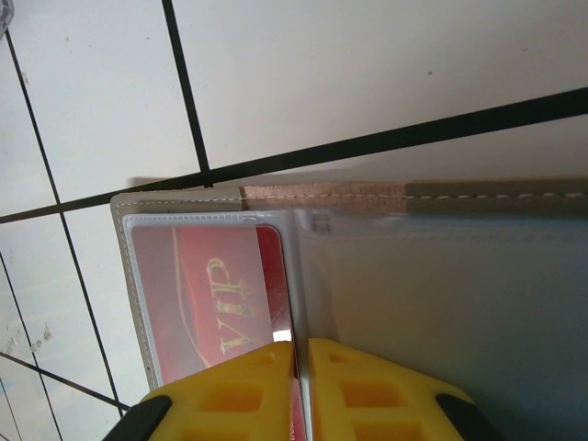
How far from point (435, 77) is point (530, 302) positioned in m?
0.04

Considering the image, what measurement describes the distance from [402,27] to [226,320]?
0.274 feet

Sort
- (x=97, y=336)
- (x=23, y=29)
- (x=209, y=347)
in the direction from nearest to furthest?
(x=209, y=347)
(x=23, y=29)
(x=97, y=336)

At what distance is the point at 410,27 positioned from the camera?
66mm

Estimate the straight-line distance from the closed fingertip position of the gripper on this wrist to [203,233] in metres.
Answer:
0.04

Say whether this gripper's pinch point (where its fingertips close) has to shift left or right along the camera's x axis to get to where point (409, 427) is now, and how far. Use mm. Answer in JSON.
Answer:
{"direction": "right", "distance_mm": 16}

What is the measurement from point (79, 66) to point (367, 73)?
0.11 metres

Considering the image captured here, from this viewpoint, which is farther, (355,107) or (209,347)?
(209,347)

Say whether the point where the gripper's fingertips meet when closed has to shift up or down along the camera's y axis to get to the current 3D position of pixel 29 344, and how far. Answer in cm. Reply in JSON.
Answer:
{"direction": "down", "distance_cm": 4.4}

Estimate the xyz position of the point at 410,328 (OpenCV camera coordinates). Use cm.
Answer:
(2.5, 2.2, 7.6)

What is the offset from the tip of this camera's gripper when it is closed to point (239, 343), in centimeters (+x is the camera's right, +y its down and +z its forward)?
(-1.8, -0.1, 1.0)

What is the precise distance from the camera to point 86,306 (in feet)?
0.56

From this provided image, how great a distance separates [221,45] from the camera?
91mm

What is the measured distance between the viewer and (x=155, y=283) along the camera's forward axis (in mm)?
119

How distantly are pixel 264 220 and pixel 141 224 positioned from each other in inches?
1.98

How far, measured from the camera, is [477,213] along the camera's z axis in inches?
2.57

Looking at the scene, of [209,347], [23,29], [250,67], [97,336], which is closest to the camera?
[250,67]

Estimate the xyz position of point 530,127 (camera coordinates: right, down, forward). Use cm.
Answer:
(3.9, -1.6, 6.0)

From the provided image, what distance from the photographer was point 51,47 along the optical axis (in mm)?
135

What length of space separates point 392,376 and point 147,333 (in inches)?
3.73

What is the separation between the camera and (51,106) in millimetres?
145

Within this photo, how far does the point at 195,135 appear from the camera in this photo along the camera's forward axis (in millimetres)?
104

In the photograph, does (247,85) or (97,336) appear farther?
(97,336)

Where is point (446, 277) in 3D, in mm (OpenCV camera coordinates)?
(29, 10, 70)

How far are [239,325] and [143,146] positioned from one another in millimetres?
65

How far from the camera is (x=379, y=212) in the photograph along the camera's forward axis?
75 millimetres
